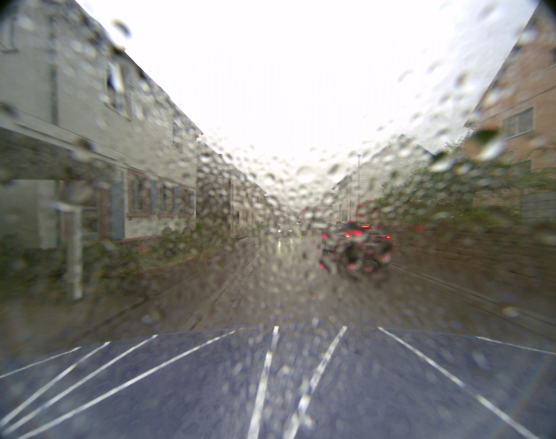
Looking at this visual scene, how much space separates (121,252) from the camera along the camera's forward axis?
669 centimetres

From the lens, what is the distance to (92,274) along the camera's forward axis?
15.9ft

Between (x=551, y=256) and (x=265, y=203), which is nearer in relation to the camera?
(x=551, y=256)

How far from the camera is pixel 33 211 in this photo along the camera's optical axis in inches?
174

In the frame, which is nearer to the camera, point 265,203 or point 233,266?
point 233,266

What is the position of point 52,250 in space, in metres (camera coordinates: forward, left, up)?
(4.60, 5.20, -0.72)

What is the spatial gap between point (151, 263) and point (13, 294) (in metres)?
2.45

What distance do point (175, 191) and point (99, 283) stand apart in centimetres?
598

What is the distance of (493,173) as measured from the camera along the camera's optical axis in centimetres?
815

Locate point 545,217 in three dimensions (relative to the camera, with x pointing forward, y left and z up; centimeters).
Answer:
(482, -630, 5)

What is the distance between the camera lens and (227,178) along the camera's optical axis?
60.1 feet

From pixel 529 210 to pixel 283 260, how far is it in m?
7.50

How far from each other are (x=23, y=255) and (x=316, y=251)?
10.5 m

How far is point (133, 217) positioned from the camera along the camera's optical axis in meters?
7.19

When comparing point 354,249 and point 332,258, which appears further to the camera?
point 332,258

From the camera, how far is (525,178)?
7581 mm

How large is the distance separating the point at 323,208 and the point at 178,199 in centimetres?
4236

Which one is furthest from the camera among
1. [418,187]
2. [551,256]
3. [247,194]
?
[247,194]

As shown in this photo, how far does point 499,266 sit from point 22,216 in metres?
11.2

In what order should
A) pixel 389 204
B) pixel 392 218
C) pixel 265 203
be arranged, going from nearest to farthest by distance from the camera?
pixel 392 218 < pixel 389 204 < pixel 265 203

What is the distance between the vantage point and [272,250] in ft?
40.8

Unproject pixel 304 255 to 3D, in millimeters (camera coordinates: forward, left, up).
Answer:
(10283, -1341, -1825)

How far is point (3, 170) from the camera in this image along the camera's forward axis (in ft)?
10.5
